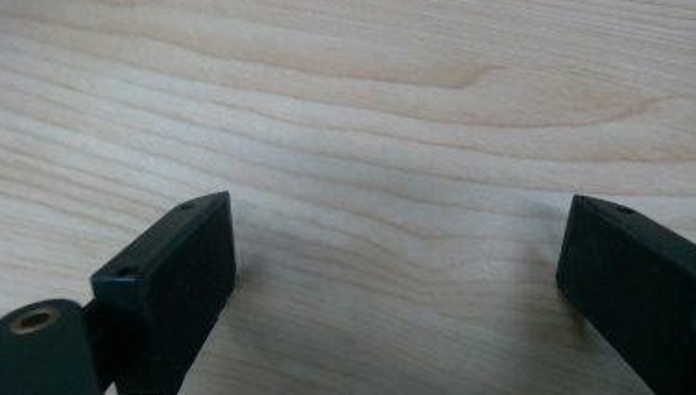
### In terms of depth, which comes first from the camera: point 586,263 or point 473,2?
Point 586,263.

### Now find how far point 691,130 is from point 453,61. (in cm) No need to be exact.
8cm.

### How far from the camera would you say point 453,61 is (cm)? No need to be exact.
13cm.

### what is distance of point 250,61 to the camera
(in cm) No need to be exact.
14cm.

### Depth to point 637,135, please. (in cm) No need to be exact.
12cm.

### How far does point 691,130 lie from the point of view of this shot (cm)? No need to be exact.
12cm.

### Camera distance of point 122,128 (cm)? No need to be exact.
13cm.

